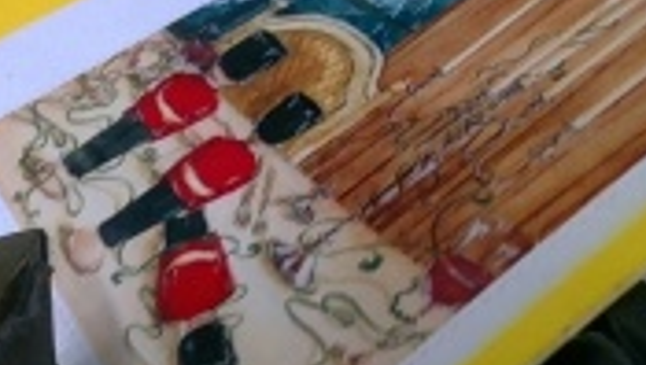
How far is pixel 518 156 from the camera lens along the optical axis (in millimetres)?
110

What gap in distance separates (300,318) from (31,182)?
56 mm

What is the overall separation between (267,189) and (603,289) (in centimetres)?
4.8

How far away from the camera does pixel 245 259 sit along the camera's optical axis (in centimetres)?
10.7

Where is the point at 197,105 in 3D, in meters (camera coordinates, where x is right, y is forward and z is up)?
(-0.022, 0.138, 0.013)

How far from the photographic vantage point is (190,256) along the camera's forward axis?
0.360 ft

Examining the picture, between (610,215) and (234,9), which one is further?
(234,9)

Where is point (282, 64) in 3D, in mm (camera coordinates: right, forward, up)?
(-8, 145, 21)

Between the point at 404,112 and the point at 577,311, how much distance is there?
0.047 meters

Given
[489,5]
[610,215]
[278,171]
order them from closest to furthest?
1. [610,215]
2. [278,171]
3. [489,5]

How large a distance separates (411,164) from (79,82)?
2.61 inches

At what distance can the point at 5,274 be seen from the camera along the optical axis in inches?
3.30

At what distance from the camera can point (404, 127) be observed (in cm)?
12.5

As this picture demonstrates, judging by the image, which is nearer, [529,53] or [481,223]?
[481,223]

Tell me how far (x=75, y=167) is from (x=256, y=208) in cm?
3.4

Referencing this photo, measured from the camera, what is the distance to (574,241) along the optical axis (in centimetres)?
9.6

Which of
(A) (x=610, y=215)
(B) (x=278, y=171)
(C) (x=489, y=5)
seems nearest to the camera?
(A) (x=610, y=215)

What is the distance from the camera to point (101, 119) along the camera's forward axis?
13.7cm

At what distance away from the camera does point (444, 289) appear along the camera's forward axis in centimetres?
9.6

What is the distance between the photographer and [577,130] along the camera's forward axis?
11.1 cm

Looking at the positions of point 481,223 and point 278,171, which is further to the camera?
point 278,171

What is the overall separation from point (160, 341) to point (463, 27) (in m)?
0.078

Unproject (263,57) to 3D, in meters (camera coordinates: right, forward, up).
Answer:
(-0.011, 0.147, 0.023)
